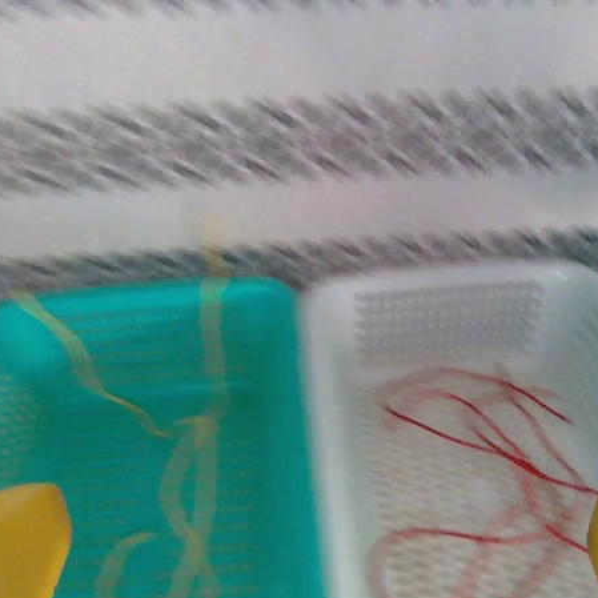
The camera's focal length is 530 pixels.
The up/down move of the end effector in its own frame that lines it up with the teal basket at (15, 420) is 18.6 centimetres down.
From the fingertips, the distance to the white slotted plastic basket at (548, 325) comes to 44.0 centimetres.
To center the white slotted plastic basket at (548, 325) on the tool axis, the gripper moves 20.3 centimetres right and 14.1 centimetres down.
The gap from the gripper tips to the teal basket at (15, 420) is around 42.2 centimetres.
